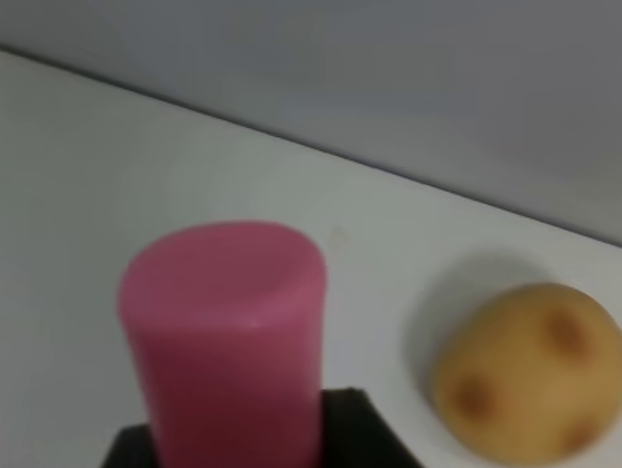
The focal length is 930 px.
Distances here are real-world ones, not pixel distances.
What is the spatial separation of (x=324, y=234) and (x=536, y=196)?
3.85 inches

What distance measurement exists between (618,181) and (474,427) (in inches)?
4.14

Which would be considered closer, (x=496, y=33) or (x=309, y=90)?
(x=496, y=33)

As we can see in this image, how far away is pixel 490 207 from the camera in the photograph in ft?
1.38

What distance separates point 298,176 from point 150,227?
73 mm

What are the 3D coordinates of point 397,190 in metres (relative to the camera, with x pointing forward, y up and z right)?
(0.428, 0.020, 0.040)

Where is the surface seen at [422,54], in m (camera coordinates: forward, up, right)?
(0.306, 0.059, 0.037)

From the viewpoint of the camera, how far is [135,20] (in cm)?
36.5

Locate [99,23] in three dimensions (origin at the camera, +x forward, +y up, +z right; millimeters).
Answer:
(381, 86, -86)

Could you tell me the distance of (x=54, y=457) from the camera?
400 millimetres

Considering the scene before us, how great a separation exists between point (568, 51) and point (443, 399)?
0.15 meters

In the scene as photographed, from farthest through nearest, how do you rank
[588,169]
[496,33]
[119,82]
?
[119,82], [588,169], [496,33]

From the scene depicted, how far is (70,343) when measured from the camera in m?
0.42

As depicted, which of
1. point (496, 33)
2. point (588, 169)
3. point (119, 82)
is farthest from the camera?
point (119, 82)

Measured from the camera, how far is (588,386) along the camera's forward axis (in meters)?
0.34

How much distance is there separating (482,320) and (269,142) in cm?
13.8

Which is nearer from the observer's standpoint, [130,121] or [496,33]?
[496,33]

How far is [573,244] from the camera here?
0.41 metres

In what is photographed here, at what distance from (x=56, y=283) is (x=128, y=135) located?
78 mm

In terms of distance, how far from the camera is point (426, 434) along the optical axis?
0.40 m

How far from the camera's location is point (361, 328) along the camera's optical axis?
413 mm

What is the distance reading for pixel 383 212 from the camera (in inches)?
16.80
